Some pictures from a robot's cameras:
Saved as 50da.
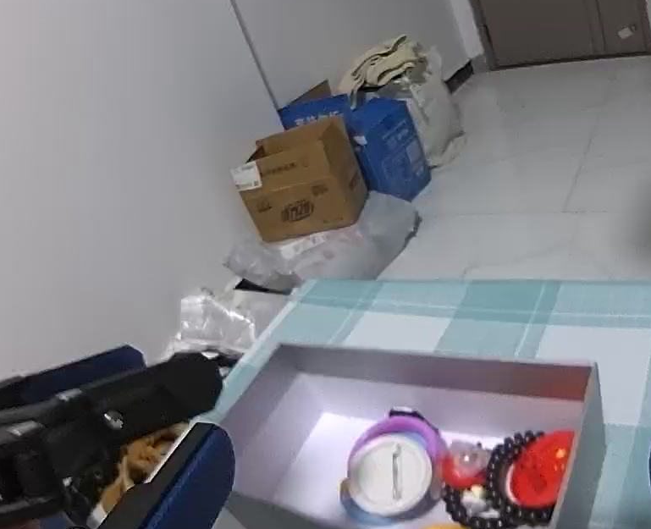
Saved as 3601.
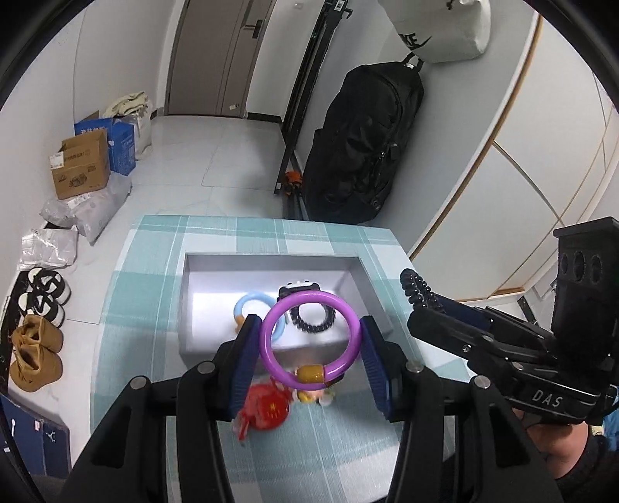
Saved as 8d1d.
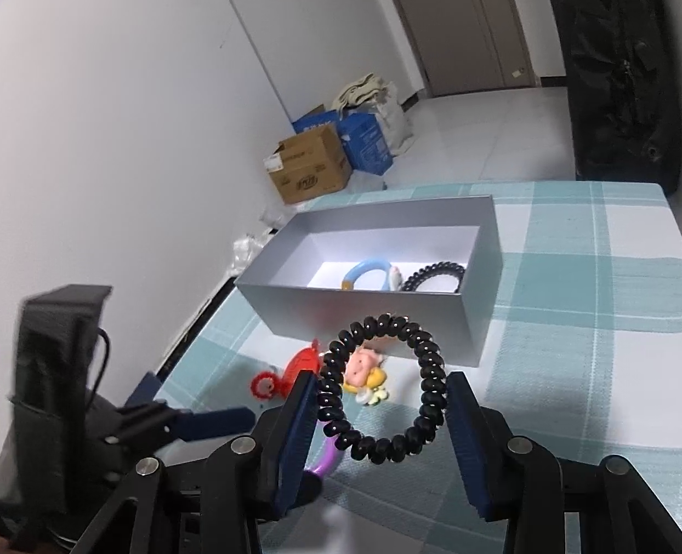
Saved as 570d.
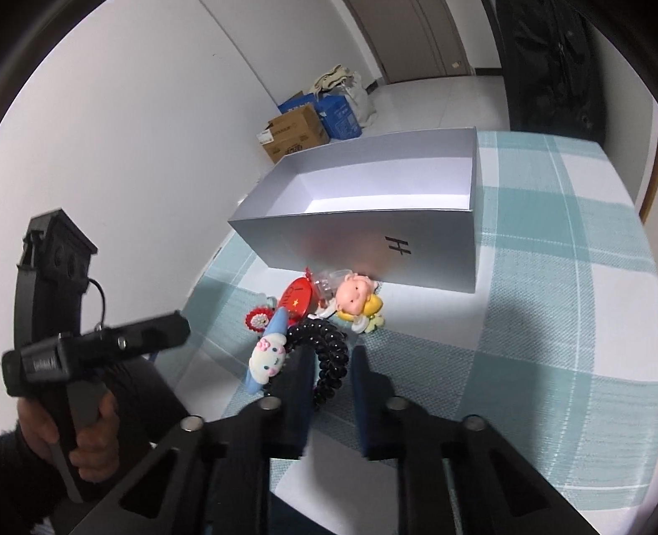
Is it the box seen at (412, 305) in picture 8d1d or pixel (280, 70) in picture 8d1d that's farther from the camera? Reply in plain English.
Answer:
That's pixel (280, 70) in picture 8d1d.
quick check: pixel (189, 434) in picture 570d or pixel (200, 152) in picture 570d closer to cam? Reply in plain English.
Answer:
Pixel (189, 434) in picture 570d, by the look of it.
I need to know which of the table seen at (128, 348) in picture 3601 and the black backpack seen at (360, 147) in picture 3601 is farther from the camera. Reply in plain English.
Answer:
The black backpack sits farther back.
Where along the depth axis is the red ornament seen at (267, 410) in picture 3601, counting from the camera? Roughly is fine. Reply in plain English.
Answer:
Roughly 171 mm.
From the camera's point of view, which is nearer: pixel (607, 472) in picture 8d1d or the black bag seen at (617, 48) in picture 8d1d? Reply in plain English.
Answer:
Pixel (607, 472) in picture 8d1d is the nearer one.
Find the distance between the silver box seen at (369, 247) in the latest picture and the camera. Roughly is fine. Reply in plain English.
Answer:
Roughly 147 mm from the viewpoint.
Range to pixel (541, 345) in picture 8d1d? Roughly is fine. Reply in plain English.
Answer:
It's about 177 mm away.
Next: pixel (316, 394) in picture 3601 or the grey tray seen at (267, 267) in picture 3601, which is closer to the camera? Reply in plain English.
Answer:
The nearer one is pixel (316, 394) in picture 3601.
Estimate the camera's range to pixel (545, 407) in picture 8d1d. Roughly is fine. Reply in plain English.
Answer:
The depth is 147 mm.
